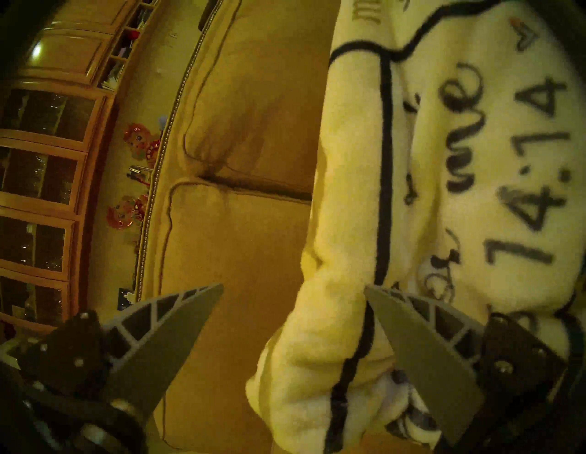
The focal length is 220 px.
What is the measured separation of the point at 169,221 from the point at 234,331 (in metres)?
0.230

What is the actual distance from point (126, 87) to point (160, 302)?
2096 mm

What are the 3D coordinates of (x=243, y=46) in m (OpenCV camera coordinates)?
(-0.096, -0.355, 0.389)

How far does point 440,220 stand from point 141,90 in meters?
2.196

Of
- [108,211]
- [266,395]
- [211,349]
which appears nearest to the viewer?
[266,395]

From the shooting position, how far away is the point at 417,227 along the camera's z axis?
0.146 metres

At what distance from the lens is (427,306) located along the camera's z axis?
0.080 meters

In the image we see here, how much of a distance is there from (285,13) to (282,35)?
0.196ft

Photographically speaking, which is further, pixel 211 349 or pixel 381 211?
pixel 211 349

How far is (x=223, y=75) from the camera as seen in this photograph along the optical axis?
0.391m

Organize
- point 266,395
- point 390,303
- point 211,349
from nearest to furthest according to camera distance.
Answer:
point 390,303
point 266,395
point 211,349

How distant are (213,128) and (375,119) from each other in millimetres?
337

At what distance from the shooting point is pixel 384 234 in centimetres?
13.5

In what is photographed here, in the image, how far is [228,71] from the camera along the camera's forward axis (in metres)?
0.390

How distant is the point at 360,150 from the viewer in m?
0.144

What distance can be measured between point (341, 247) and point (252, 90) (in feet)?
1.245

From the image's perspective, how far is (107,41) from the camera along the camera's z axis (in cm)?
110.3

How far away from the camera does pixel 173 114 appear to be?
1.850 feet

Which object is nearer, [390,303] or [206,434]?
[390,303]

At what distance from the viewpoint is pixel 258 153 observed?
41.8cm

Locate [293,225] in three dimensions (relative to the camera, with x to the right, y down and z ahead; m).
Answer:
(0.003, -0.005, 0.413)

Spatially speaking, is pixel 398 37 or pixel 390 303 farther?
pixel 398 37

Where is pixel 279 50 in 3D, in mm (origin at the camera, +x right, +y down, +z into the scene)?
(-26, -338, 384)
